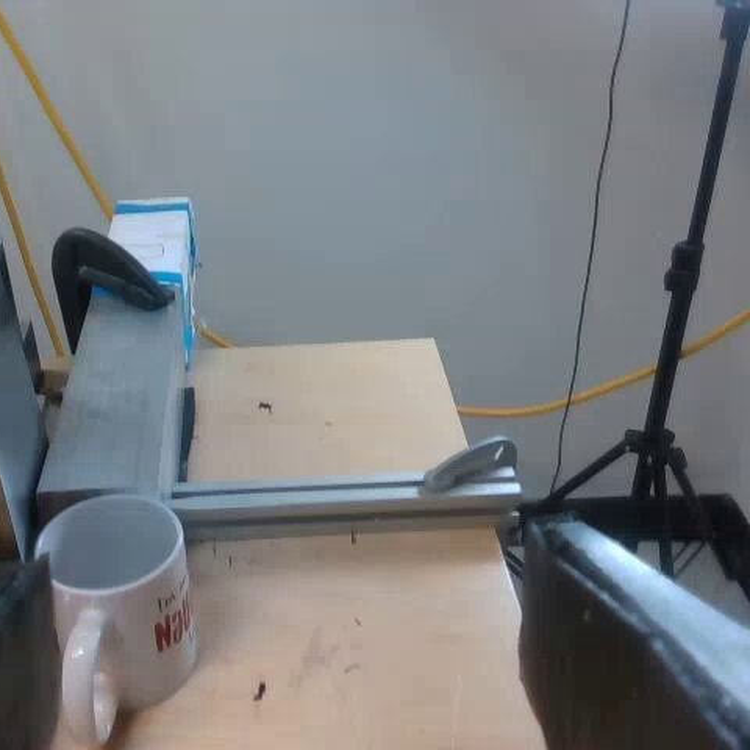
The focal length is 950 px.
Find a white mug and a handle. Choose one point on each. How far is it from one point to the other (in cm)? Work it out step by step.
White mug: pixel (127, 632), depth ≈ 50.6 cm
Handle: pixel (88, 696), depth ≈ 47.8 cm
Gap in the image plane ≈ 2.9 cm
Depth gap = 50.6 - 47.8 = 2.8 cm
Distance = sqrt(gap in the image plane^2 + depth gap^2) = sqrt(2.9^2 + 2.8^2) = 4.0 cm
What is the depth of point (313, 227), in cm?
135.1
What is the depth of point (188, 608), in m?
0.544
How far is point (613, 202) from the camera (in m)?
1.323
